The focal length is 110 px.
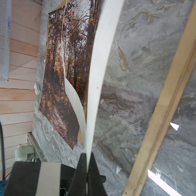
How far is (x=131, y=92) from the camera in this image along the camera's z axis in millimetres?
203

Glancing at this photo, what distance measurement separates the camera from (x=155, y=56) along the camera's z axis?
0.578ft

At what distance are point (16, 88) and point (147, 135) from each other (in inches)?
26.74

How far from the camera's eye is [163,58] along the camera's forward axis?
17.1 cm

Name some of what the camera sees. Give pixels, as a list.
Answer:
- white mat (100, 68)

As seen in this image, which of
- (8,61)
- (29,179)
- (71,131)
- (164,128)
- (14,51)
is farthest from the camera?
(14,51)

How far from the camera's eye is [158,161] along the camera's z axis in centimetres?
17.9

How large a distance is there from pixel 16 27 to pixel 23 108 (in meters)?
0.418

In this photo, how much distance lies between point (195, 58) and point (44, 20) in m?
0.577

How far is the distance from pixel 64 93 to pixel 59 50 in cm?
14.7

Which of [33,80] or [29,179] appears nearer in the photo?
[29,179]

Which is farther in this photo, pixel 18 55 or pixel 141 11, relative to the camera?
pixel 18 55

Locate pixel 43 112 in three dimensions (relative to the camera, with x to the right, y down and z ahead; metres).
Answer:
(-0.254, 0.063, 0.485)

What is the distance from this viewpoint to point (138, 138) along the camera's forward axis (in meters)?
0.196

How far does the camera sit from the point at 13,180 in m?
0.088

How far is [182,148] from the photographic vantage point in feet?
0.520

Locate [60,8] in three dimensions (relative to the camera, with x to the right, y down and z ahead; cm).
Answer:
(-13.3, -29.6, 36.8)

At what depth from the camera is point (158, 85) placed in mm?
176
